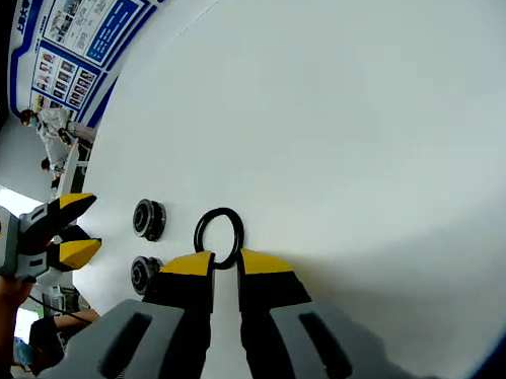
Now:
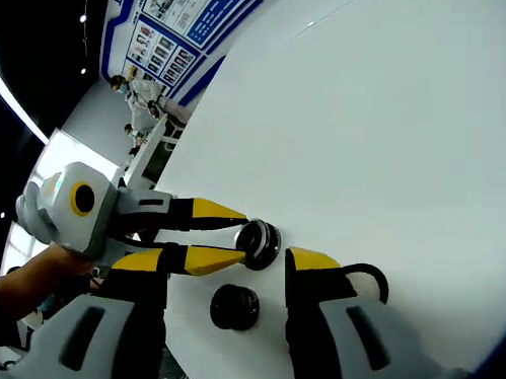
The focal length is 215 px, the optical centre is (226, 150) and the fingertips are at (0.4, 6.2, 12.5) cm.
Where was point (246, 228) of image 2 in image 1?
[137, 209]
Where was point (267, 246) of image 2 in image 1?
[153, 218]
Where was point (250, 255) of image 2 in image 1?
[143, 229]
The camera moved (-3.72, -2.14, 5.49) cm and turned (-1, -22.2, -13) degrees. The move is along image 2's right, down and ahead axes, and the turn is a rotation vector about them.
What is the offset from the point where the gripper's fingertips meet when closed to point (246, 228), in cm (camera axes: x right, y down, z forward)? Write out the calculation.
Same point in image 1: (137, 209)
Lens distortion: small
Corrected for the turn = (137, 209) rotated by (1, 22.2, 13) degrees = (215, 190)
Disparity in y = 190 − 228 = -38 px
Pixels from centre = 190 − 150 = 40 px
Depth = (focal length × move down − pixels from centre × move ahead) ÷ disparity = (215 × (-2.14) − 40 × 5.49) ÷ (-38) = (-460.1 − 219.6) ÷ (-38) = -679.7 ÷ (-38) = 17.9 cm
Right of the camera ≈ 1.8 cm
Down from the camera ≈ 6.8 cm
From the fingertips = (right, down, depth) − fingertips = (1.8, 6.8, 17.9) − (0.4, 6.2, 12.5) = (1.4, 0.6, 5.4) cm
Between the fingers? no
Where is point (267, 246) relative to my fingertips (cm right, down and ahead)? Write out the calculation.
Same point in image 1: (153, 218)
Lens distortion: too large to triangulate
Depth ≈ 15.2 cm
Right of the camera ≈ 3.2 cm
Down from the camera ≈ 7.4 cm
From the fingertips = (right, down, depth) − fingertips = (3.2, 7.4, 15.2) − (0.4, 6.2, 12.5) = (2.8, 1.2, 2.7) cm
Between the fingers? no
